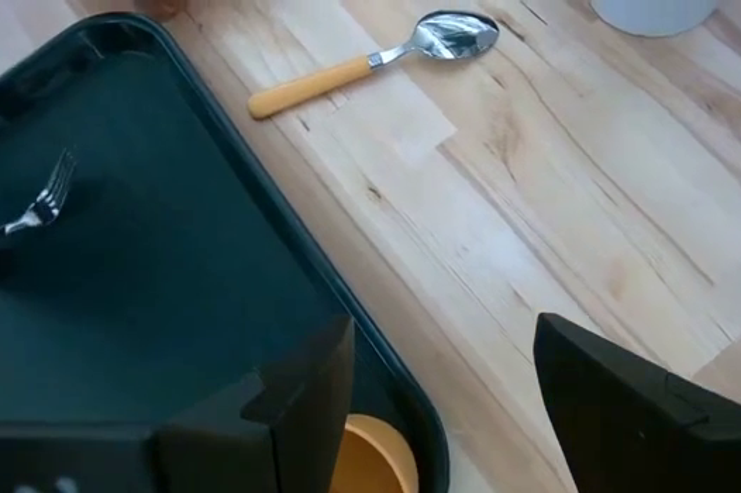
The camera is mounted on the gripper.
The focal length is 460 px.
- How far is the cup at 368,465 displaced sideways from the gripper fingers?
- Left 2.9 centimetres.
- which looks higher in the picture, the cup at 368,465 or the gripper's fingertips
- The gripper's fingertips.
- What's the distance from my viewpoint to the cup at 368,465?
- 27.5 centimetres.
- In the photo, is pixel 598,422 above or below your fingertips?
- Below.
